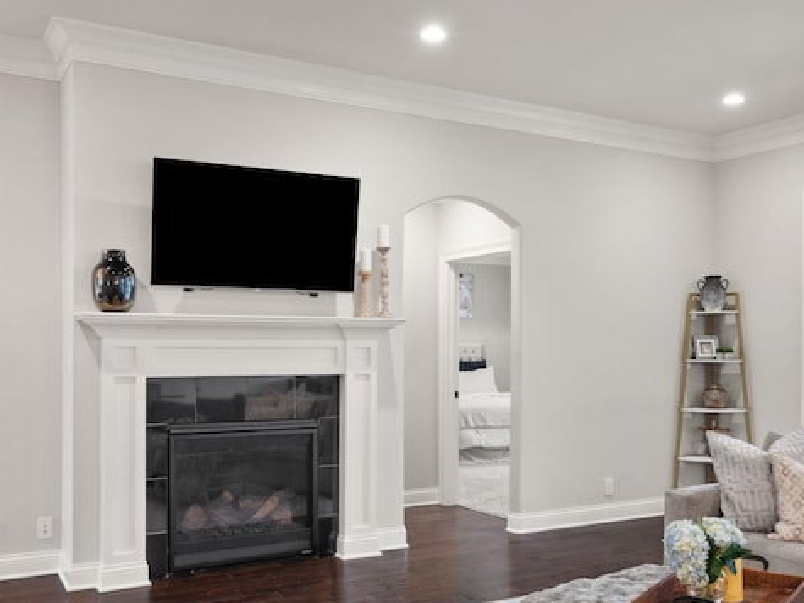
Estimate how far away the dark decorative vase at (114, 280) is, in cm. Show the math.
Endpoints: (114, 248), (114, 312)
Real span: about 34.0 cm
Span in the image = 312 - 248 = 64 px
Focal length: about 860 px
Depth = focal length * real span / span in the image = 860 * 34.0 / 64 = 456.9 cm
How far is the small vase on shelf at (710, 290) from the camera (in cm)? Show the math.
Endpoints: (712, 274), (712, 312)
Real span: about 30.0 cm
Span in the image = 312 - 274 = 38 px
Depth = focal length * real span / span in the image = 860 * 30.0 / 38 = 678.9 cm
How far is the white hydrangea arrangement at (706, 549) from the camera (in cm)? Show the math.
Endpoints: (664, 551), (750, 551)
Real span: about 28.1 cm
Span in the image = 750 - 664 = 86 px
Depth = focal length * real span / span in the image = 860 * 28.1 / 86 = 281.0 cm
